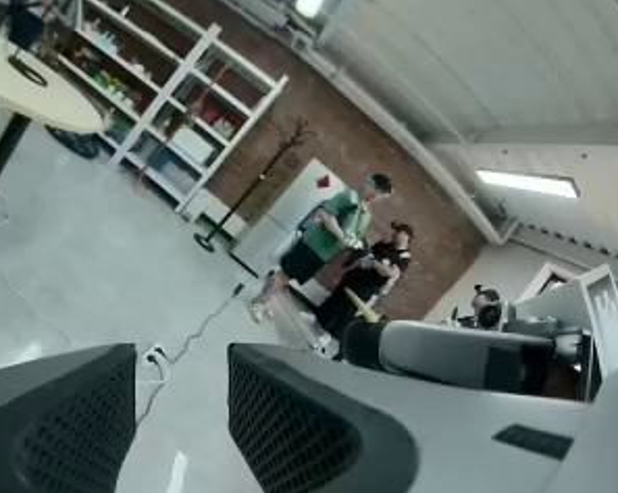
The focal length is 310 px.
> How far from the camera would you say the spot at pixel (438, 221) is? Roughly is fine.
Roughly 15 ft.
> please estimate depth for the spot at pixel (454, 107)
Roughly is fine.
Roughly 11 ft.
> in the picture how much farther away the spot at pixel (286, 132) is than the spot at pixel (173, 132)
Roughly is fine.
Roughly 3 ft.
